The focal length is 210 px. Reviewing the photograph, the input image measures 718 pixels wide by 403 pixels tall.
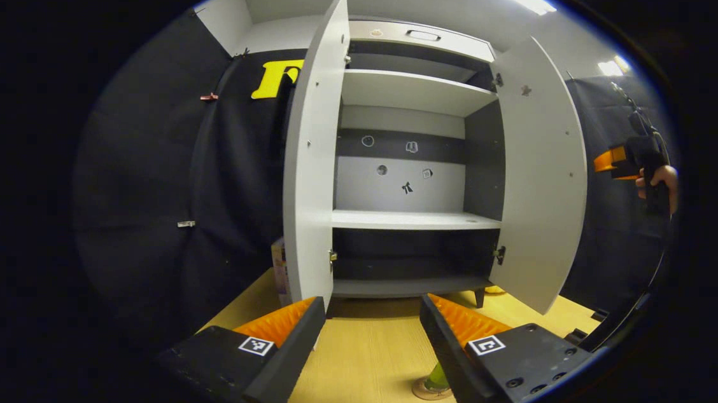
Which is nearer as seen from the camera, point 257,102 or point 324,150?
point 324,150

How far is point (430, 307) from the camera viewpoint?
0.372 ft

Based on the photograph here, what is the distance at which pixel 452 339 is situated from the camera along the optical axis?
0.07 metres

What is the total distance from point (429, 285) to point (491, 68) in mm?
816

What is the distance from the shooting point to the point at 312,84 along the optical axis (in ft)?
0.72

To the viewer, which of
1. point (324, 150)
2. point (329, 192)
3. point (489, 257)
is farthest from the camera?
point (489, 257)

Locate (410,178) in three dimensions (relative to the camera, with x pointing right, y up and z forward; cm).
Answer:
(19.2, 10.0, 74.2)

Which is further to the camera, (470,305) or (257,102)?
(257,102)

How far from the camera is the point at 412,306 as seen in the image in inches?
22.86

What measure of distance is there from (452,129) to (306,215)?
0.73m

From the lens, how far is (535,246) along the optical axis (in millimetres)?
322

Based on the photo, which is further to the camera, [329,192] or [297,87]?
[329,192]

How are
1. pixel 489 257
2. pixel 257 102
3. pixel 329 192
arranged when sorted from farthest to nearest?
pixel 257 102 → pixel 489 257 → pixel 329 192

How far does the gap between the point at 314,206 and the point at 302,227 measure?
0.07 m

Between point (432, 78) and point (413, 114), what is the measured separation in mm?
259

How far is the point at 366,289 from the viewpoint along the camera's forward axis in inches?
19.20

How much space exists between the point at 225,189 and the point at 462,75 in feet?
3.91

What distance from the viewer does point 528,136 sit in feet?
1.14

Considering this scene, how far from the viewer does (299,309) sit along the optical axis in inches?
4.64

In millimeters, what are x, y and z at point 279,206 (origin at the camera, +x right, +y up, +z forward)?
(-367, -28, 891)

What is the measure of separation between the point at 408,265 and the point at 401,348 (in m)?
0.33

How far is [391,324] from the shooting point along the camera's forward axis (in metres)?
0.48

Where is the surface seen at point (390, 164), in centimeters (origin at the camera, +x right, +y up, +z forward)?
(11.6, 15.5, 73.7)
